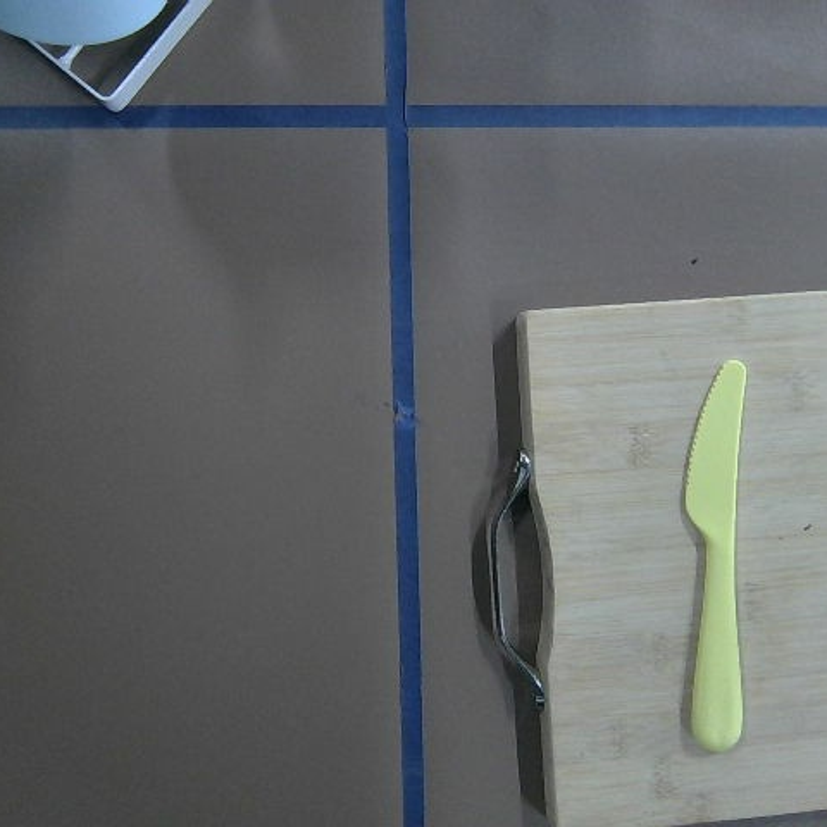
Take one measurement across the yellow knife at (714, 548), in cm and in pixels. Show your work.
Actual span ~ 17.1 cm
Edge pixels: (712, 752), (716, 374)
Span in pixels = sqrt((716 - 712)**2 + (752 - 374)**2) = 378 px
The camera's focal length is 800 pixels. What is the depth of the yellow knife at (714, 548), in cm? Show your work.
Distance = focal length * actual span / span in pixels = 800 * 17.1 / 378 = 36.2 cm
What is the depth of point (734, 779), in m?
0.37
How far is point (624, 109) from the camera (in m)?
0.37
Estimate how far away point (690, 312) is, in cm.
36.0
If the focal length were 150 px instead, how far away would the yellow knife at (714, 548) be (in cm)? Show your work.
Distance = focal length * actual span / span in pixels = 150 * 17.1 / 378 = 6.8 cm
